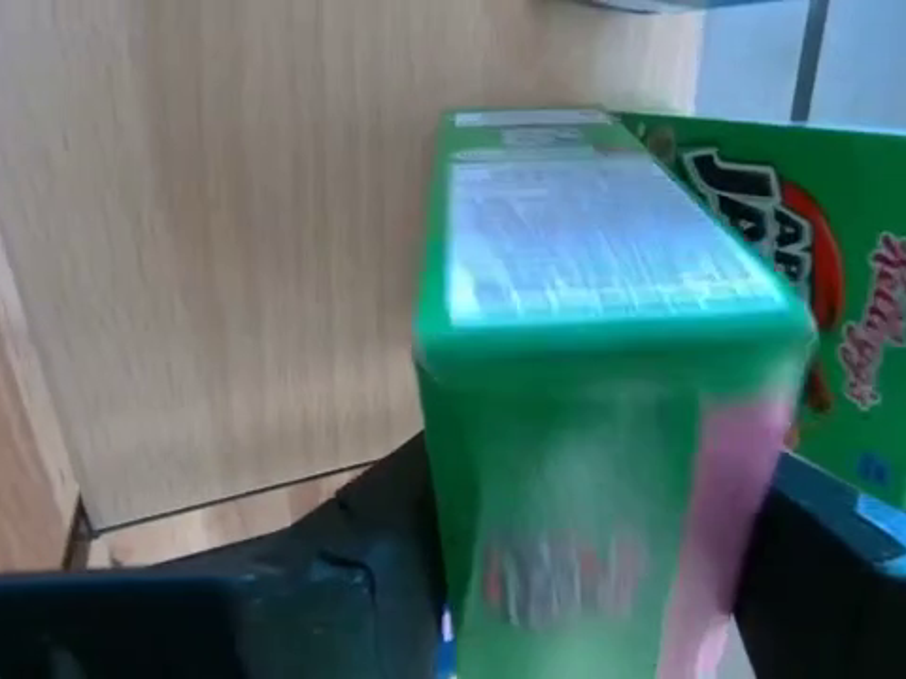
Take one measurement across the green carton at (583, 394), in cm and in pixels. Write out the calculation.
Real span ≈ 3.8 cm
Opposite edges: (421, 394), (799, 394)
Span in pixels = 799 - 421 = 378 px
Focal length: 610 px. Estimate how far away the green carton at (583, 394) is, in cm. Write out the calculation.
Distance = focal length × real span / span in pixels = 610 × 3.8 / 378 = 6.1 cm
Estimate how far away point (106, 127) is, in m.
0.135
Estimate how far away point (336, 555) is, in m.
0.060
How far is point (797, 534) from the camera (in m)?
0.072
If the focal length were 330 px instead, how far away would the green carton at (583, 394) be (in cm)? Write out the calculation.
Distance = focal length × real span / span in pixels = 330 × 3.8 / 378 = 3.3 cm
